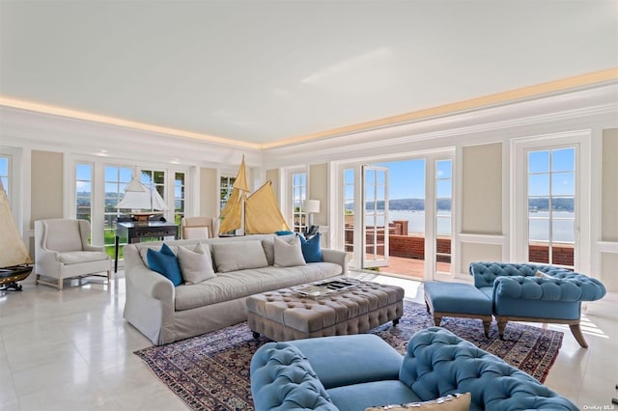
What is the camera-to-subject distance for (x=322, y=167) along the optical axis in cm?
645

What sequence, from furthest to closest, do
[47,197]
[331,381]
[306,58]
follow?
[47,197]
[306,58]
[331,381]

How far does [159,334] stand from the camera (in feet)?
8.92

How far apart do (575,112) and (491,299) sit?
2.43m

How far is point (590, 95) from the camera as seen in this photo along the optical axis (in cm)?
352

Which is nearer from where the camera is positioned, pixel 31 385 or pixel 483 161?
pixel 31 385

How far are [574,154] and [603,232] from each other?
0.94 meters

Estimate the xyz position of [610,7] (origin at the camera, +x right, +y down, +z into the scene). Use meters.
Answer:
(2.01, -1.32, 2.22)

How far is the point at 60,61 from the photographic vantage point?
3.03 m

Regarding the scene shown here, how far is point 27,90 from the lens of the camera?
3826 millimetres

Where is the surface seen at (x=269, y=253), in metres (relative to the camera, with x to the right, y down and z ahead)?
(-0.51, 0.62, 4.36)

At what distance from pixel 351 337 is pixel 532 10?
245 cm

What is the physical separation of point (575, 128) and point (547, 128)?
0.87 feet

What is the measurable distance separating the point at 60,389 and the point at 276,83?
10.2ft

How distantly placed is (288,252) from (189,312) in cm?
159

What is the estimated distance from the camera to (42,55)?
2.92m

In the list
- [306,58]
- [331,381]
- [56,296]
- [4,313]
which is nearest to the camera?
[331,381]

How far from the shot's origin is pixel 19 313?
3.51 m

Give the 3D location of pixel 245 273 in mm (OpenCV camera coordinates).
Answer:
(-698, 751, 3682)

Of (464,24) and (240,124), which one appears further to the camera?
(240,124)

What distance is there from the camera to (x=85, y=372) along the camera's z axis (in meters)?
2.29

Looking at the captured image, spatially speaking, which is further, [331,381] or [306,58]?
[306,58]

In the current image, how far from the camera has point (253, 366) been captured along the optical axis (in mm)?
1375
